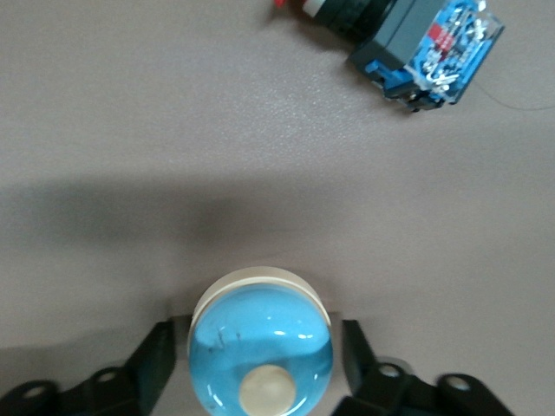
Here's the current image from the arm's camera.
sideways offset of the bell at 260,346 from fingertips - right: 4 millimeters
